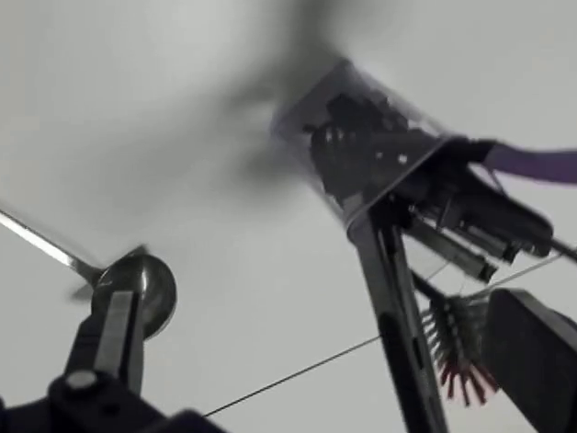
As the crow flies, the brush at pixel (458, 352) to the surface at (270, 370) is 35 cm.
The brush at pixel (458, 352) appears at a camera distance of 46 cm.
Of the surface at (375, 61) and the surface at (374, 423), the more remote from the camera is the surface at (374, 423).
Of the surface at (270, 370) and the surface at (456, 62), the one in front from the camera's view is the surface at (456, 62).
The surface at (211, 199) appears at a camera distance of 60 cm.
